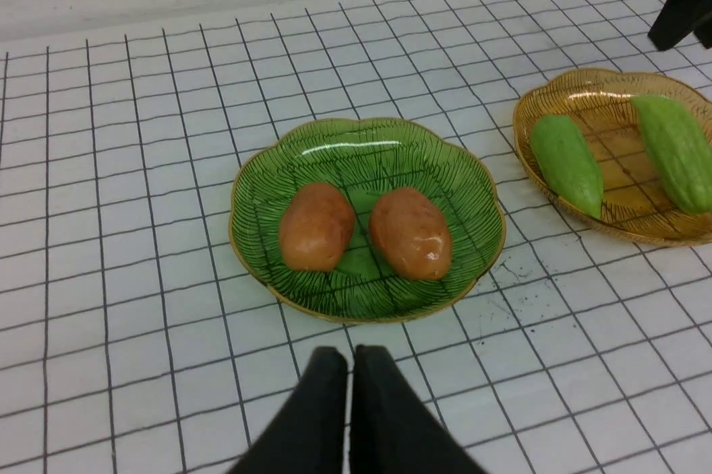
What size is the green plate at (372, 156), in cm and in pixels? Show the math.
True span ≈ 24.2 cm
Edges: (230, 222), (503, 218)
Span in pixels = √((503 - 230)² + (222 - 218)²) = 273 px
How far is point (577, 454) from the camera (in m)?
0.446
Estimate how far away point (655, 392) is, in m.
0.479
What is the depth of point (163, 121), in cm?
67.5
